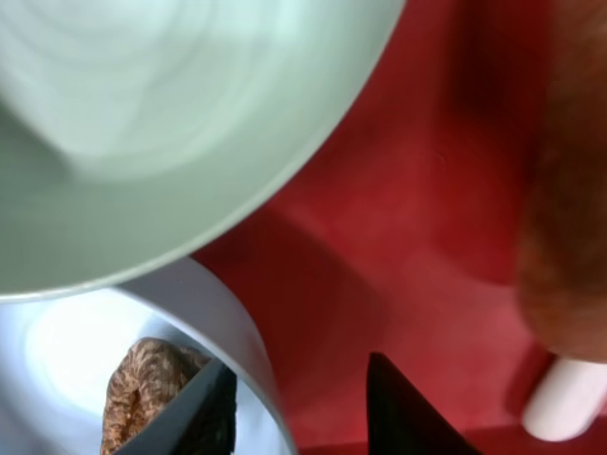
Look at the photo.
<question>Check which of the pale green bowl at (89, 127) and the light blue bowl at (51, 368) is farther from the camera.
[A] the light blue bowl
[B] the pale green bowl</question>
<answer>A</answer>
<question>How far away does pixel (205, 369) sit from the point where this was shot?
[A] 5.2 cm
[B] 13.0 cm
[C] 8.2 cm
[D] 20.5 cm</question>
<answer>C</answer>
<question>Where along the depth axis is pixel (60, 85), counting from the camera?
[A] 5.1 cm
[B] 20.1 cm
[C] 40.0 cm
[D] 10.1 cm</question>
<answer>D</answer>
<question>camera to pixel (354, 219) distance pls
[A] 22.8 cm
[B] 11.7 cm</question>
<answer>B</answer>
